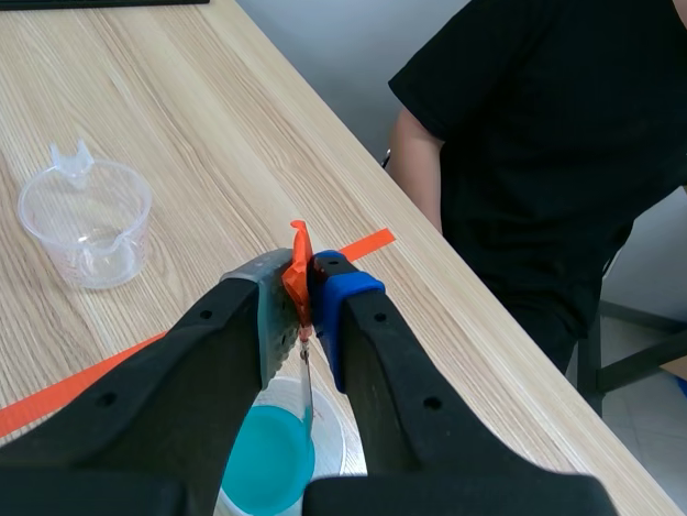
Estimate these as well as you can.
> Guess how far the empty cup is from the lens. Measure in cm. A rough figure will do. Number only.
43
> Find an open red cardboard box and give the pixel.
no open red cardboard box in view
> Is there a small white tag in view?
no
> is there a blue cup here
yes
